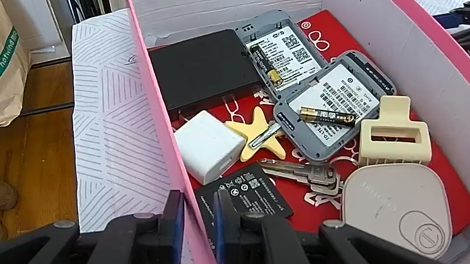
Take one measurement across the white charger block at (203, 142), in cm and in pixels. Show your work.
Physical size ≈ 4.4 cm
Edge pixels: (186, 123), (228, 168)
Apparent size = sqrt((228 - 186)^2 + (168 - 123)^2) = 62 px
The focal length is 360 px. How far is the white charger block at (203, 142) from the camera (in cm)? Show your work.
Distance = focal length * physical size / apparent size = 360 * 4.4 / 62 = 25.5 cm
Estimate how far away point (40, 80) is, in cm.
123.6
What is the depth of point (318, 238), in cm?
9.4
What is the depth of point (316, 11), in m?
0.355
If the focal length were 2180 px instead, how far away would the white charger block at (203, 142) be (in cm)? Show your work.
Distance = focal length * physical size / apparent size = 2180 * 4.4 / 62 = 154.7 cm
